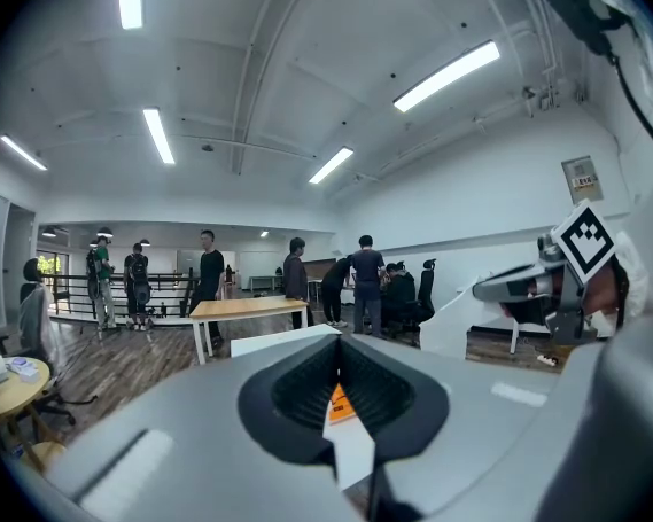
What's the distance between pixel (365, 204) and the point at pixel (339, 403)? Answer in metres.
The point at pixel (339, 403) lies at a distance from pixel (365, 204) of about 3.62 meters.
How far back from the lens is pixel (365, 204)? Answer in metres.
Pixel (365, 204) has a depth from the camera of 3.53 meters.
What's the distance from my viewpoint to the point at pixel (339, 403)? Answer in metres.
Measured from the camera, the point at pixel (339, 403) is 0.38 meters away.
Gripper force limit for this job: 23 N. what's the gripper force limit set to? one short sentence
The gripper force limit is 23 N.
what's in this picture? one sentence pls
A wide-angle gripper view of a bright white room with dark wood-look flooring, where several people stand near a wooden-topped table and a black-and-white square marker shows on the right.
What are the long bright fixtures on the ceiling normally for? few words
Lighting the room
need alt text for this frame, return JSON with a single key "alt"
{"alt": "Fisheye view past dark gripper fingers into a white-walled room with people standing around"}
